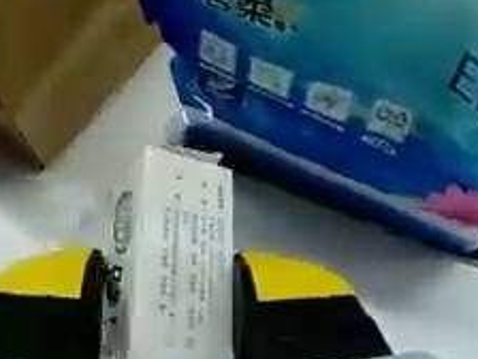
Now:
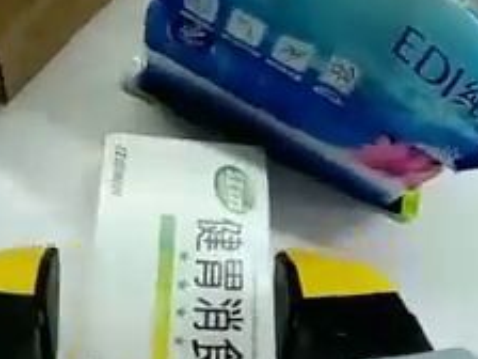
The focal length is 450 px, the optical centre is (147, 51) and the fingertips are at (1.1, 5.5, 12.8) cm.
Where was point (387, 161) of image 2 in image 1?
[461, 210]
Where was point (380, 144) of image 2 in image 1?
[451, 193]
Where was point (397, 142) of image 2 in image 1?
[470, 190]
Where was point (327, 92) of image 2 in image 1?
[378, 142]
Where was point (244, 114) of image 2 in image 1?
[292, 166]
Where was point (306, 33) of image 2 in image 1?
[339, 77]
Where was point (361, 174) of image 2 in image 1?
[434, 223]
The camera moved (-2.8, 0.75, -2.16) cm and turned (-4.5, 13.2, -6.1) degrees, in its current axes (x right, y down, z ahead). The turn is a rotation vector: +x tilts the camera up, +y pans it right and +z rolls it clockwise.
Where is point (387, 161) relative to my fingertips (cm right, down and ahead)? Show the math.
Match in image 1: (461, 210)
Lens distortion: too large to triangulate
Estimated depth ≈ 15.8 cm
Right of the camera ≈ 9.6 cm
Down from the camera ≈ 4.4 cm
Offset = (right, down, depth) - fingertips = (9.6, 4.4, 15.8) - (1.1, 5.5, 12.8) = (8.5, -1.1, 3.0) cm
Would closing now pinch that exact spot? no
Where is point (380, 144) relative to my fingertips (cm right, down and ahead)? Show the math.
Match in image 1: (451, 193)
Lens distortion: too large to triangulate
Estimated depth ≈ 15.2 cm
Right of the camera ≈ 8.9 cm
Down from the camera ≈ 3.5 cm
Offset = (right, down, depth) - fingertips = (8.9, 3.5, 15.2) - (1.1, 5.5, 12.8) = (7.8, -2.0, 2.4) cm
Would closing now pinch that exact spot? no
